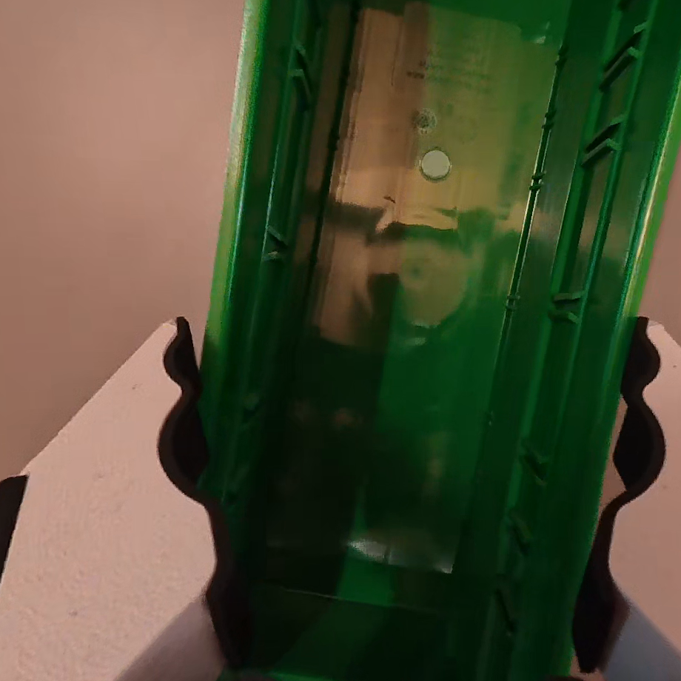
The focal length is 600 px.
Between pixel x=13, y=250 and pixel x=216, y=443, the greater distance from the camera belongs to pixel x=13, y=250.
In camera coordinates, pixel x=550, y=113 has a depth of 21 centimeters.
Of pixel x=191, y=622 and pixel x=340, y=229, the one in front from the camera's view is pixel x=191, y=622.
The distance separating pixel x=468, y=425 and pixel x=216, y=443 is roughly 11 centimeters.
